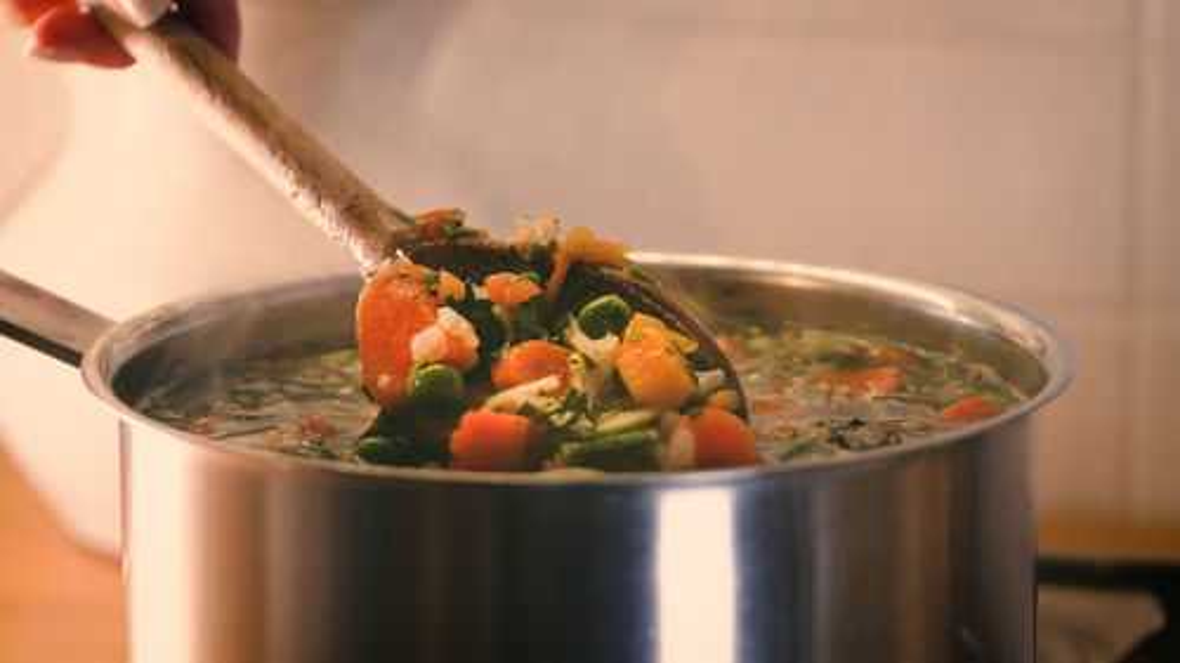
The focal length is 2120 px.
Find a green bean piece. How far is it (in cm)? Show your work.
Position in the image: (607, 444)
Edge pixels: (562, 454), (659, 432)
Span in pixels = √((659 - 562)² + (454 - 432)²) = 99 px
True span ≈ 1.7 cm
Depth = focal length · true span / span in pixels = 2120 · 1.7 / 99 = 36.4 cm
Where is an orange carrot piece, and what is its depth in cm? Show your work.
Position in the image: (390, 331)
Edge pixels: (381, 407), (402, 265)
Span in pixels = √((402 - 381)² + (407 - 265)²) = 144 px
True span ≈ 2.9 cm
Depth = focal length · true span / span in pixels = 2120 · 2.9 / 144 = 42.7 cm
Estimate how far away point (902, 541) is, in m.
0.357
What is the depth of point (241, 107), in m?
0.465
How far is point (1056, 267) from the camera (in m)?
0.613
